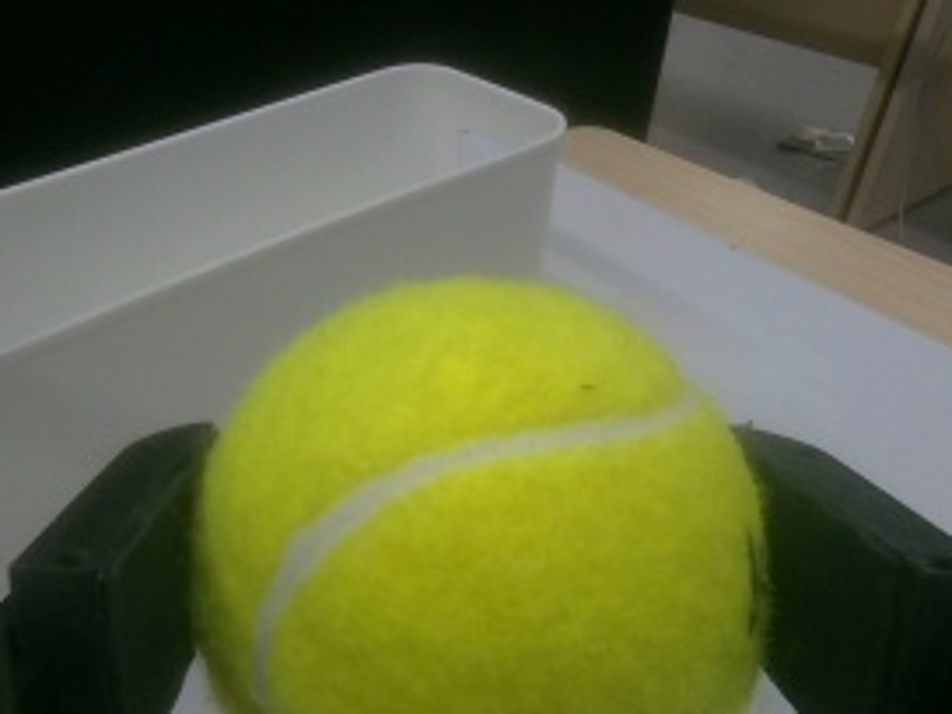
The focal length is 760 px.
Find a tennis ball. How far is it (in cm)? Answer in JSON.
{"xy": [477, 621], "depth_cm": 6.8}
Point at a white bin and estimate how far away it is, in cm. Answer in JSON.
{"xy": [103, 341], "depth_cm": 20.2}
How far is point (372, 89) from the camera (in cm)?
31.6
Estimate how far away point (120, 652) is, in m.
0.064
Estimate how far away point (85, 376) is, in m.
0.204
